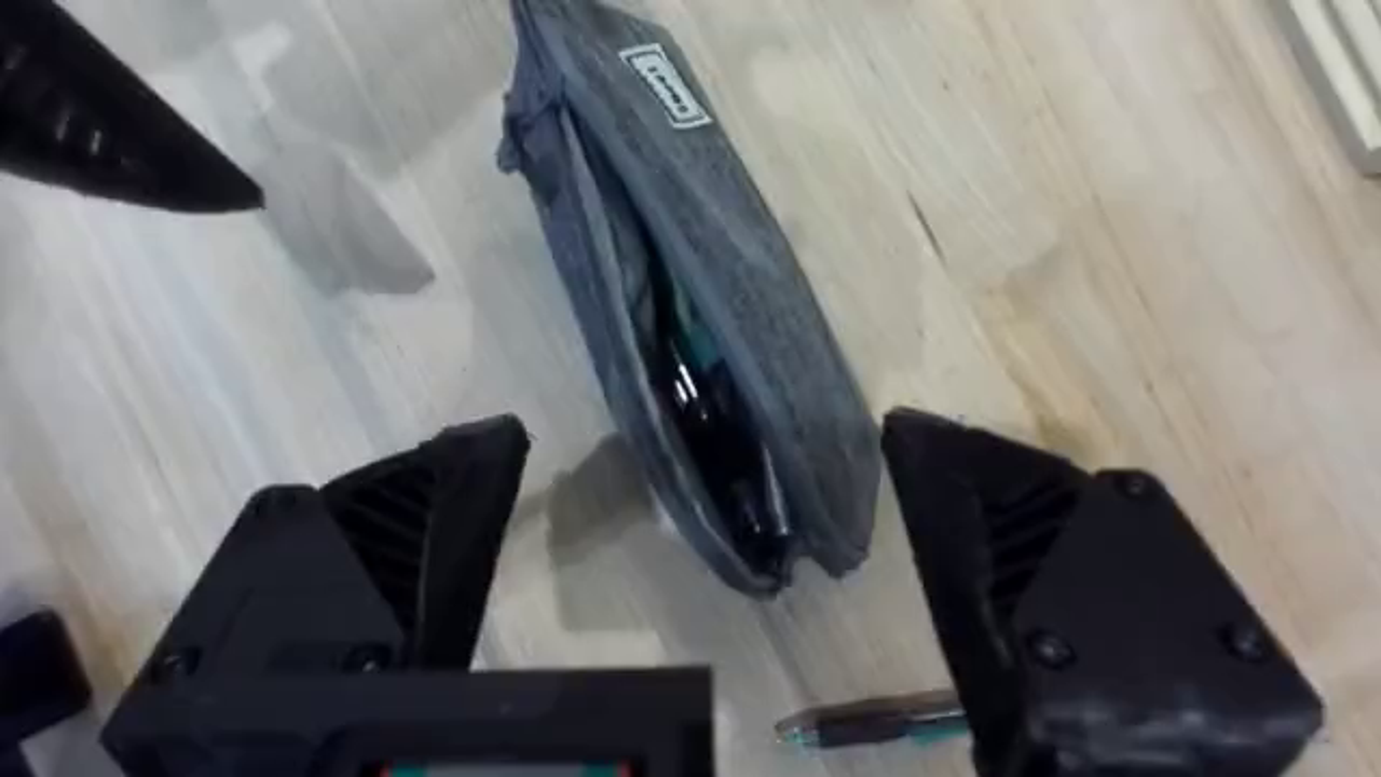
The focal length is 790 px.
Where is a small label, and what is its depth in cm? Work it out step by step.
Pixel: (644, 57)
Edge pixels: (639, 49), (698, 126)
Size in the image = √((698 − 639)² + (126 − 49)²) = 97 px
True size ≈ 3.4 cm
Distance = focal length × true size / size in the image = 790 × 3.4 / 97 = 27.7 cm
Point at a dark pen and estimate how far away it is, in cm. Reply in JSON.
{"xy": [922, 715], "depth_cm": 31.4}
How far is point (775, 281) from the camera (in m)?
0.273
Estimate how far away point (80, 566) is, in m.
0.345
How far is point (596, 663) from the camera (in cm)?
33.0
